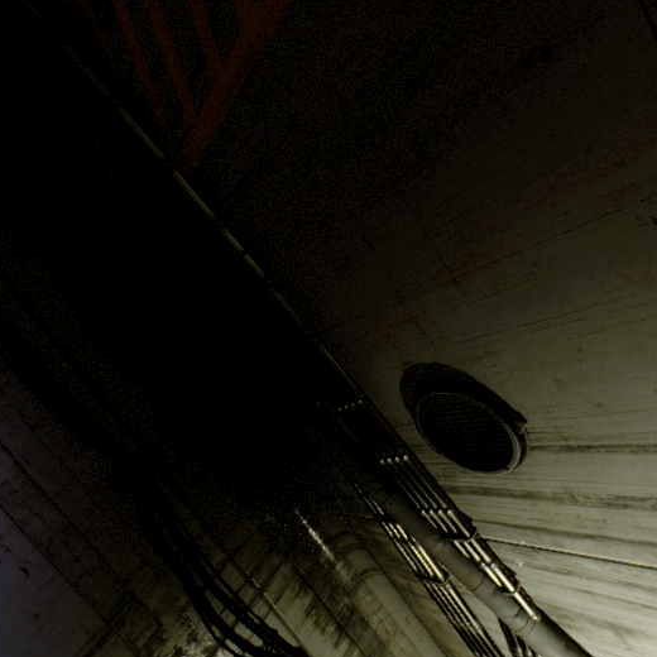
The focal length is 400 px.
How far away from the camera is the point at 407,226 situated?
228cm

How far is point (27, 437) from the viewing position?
4065 millimetres

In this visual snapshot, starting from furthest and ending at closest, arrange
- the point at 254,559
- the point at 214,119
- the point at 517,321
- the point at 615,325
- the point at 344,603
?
the point at 344,603 → the point at 254,559 → the point at 214,119 → the point at 517,321 → the point at 615,325

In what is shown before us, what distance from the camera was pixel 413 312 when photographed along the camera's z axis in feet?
8.56

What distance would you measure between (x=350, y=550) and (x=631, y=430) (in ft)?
14.2

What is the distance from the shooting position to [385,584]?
18.0 ft

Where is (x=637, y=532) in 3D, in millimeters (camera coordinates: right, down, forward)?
(1916, 1253, 2430)

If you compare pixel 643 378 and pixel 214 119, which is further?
pixel 214 119

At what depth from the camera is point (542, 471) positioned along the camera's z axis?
8.71ft

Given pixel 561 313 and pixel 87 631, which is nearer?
pixel 561 313

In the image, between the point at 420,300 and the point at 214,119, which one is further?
the point at 214,119

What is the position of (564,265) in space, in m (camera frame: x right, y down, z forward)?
(1.13, -0.30, 1.85)

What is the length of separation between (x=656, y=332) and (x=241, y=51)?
2.67 metres

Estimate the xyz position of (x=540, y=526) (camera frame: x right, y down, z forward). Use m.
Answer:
(1.58, 1.46, 2.97)

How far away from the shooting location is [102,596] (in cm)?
411

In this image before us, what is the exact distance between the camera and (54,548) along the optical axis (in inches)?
157

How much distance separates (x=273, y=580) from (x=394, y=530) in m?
1.76

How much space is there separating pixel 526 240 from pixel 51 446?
179 inches

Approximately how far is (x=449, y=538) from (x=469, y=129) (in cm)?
330

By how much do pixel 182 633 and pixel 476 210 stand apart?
16.2ft

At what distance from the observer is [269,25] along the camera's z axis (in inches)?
84.3

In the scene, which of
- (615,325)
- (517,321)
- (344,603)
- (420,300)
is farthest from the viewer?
(344,603)

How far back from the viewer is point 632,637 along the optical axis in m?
2.99
